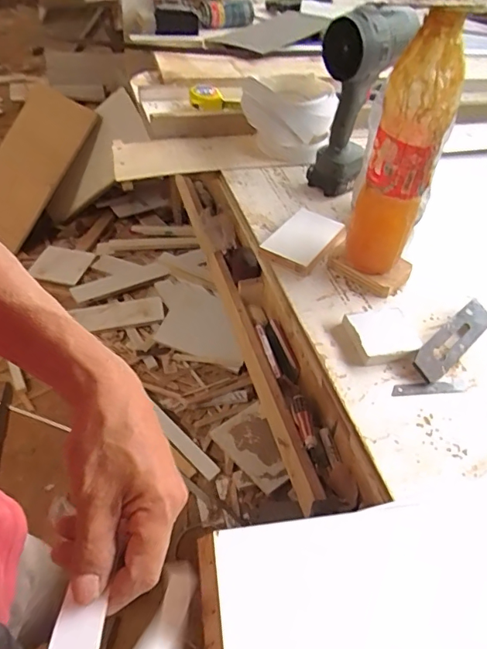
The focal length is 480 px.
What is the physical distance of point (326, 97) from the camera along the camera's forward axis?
930 mm

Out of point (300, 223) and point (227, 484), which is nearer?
point (300, 223)

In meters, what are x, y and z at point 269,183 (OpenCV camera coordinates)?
(0.049, -0.247, 0.886)

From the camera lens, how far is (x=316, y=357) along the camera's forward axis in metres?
0.593

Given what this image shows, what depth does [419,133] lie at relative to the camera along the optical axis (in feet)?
1.783

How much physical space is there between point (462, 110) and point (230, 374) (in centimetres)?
93.7

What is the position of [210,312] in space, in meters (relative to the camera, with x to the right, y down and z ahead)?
(-0.107, -0.034, 1.641)

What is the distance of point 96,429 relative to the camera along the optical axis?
26.7cm

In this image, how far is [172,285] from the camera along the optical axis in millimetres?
1775

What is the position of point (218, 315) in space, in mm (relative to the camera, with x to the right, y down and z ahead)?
(-80, -26, 1622)

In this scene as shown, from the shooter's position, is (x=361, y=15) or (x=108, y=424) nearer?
(x=108, y=424)

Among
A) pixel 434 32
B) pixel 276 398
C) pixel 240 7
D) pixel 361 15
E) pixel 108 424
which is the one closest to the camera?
pixel 108 424

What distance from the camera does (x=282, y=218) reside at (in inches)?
31.50

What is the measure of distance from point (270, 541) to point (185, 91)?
929mm

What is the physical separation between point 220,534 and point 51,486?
104.0cm

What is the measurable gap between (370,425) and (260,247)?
325mm

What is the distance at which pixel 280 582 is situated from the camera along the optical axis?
396mm

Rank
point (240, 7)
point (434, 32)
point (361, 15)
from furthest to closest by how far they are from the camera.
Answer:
point (240, 7) → point (361, 15) → point (434, 32)

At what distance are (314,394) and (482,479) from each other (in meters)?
0.326

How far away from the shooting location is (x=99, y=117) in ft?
6.380

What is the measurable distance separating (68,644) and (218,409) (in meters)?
1.211

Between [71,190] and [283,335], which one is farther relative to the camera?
[71,190]

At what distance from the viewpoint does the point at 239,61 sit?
1.229 m
